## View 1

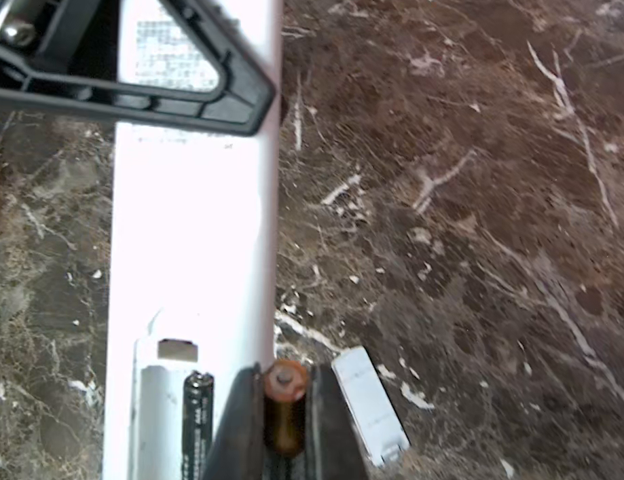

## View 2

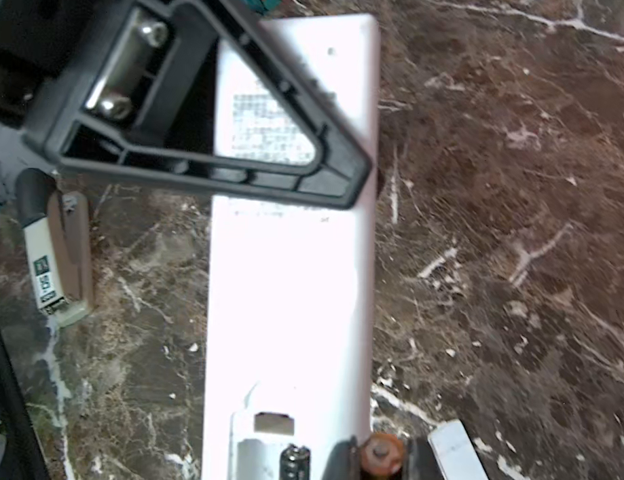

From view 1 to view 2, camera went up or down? Up.
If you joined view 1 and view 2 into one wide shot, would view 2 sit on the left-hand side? Yes.
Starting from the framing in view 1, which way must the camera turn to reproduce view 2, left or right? Left.
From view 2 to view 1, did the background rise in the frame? Yes.
